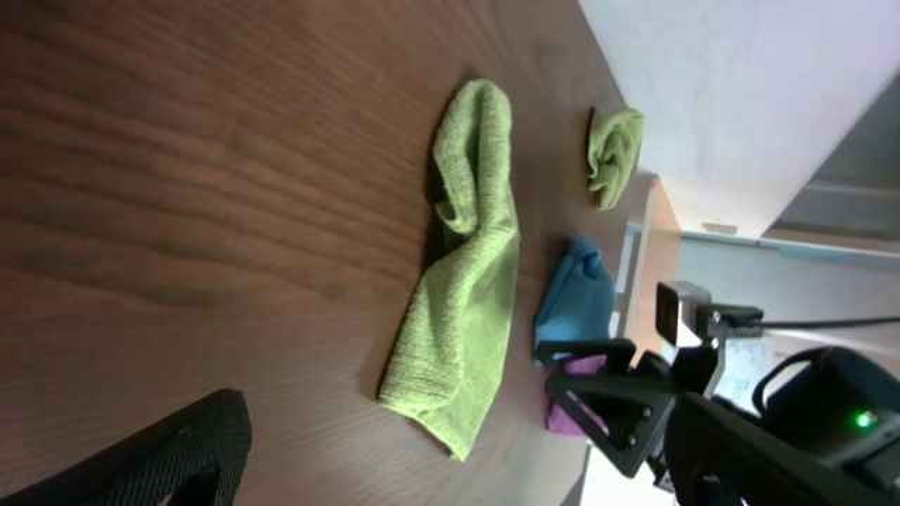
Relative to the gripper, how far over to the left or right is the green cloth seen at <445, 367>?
left 6 millimeters
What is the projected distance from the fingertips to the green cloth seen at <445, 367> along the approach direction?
200 millimeters
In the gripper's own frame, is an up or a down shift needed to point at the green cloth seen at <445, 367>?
down
